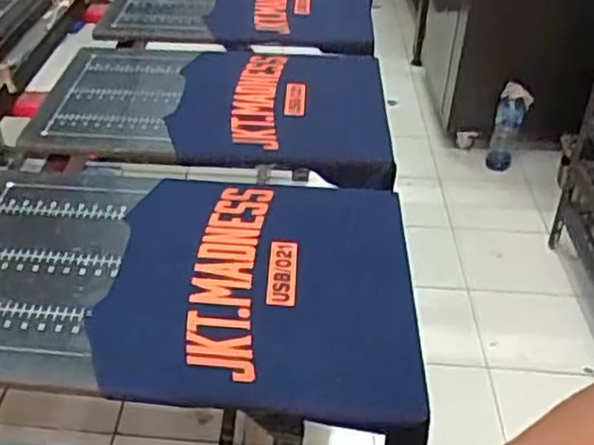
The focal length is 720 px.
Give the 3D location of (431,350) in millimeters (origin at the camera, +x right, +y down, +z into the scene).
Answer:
(370, 356, 2067)

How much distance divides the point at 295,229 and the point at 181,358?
279 millimetres

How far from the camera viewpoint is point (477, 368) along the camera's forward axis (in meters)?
2.069

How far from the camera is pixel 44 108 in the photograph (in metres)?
1.323

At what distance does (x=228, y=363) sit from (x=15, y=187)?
0.475 metres

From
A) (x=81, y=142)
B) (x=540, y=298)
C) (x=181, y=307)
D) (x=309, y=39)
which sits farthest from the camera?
(x=540, y=298)

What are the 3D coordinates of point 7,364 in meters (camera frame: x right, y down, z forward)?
(-0.316, 0.156, 0.753)

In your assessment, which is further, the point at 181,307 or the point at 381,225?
the point at 381,225

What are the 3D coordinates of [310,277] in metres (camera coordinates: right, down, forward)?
(0.016, 0.069, 0.909)

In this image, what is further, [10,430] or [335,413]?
[10,430]

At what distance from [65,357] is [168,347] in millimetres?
114

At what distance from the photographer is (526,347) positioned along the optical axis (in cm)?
215.7

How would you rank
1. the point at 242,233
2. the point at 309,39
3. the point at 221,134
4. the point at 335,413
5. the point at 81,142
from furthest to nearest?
the point at 309,39 > the point at 221,134 > the point at 81,142 > the point at 242,233 > the point at 335,413

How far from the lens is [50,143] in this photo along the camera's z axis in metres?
1.156

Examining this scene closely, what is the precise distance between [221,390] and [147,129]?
61.3 cm

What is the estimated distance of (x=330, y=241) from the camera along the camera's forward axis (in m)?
0.972

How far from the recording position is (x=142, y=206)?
1008mm

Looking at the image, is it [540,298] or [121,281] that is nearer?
[121,281]

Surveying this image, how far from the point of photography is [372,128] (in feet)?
4.443

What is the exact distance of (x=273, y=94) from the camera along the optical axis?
1337mm

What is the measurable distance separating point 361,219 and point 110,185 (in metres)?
0.372

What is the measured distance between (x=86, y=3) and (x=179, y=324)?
113.8 cm

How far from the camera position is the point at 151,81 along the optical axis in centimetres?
138.3
